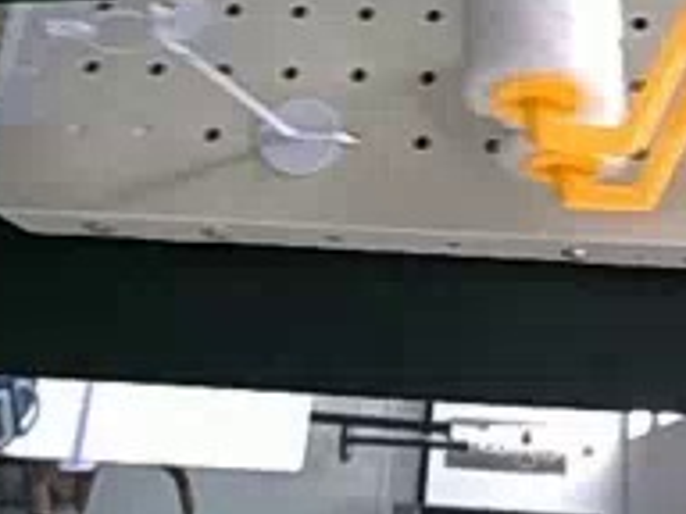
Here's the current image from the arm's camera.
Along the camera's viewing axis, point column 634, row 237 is 11.3 in out.
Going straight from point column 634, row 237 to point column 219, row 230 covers 6.6 in.
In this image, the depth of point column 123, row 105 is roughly 13.7 in.
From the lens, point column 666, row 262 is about 11.9 in away.
